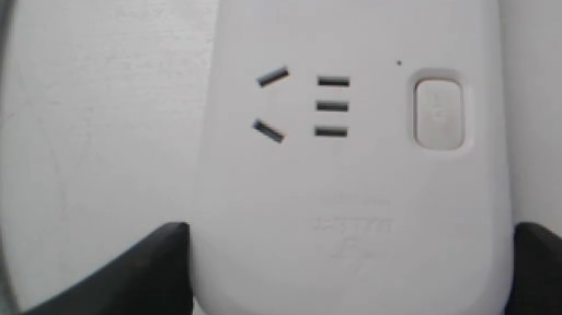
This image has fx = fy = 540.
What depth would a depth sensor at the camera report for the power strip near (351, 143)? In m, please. Approximately 0.117 m.
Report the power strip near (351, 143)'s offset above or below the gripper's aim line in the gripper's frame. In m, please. Up: 0.030 m.
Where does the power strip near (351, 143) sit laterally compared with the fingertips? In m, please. Left: 0.001 m.
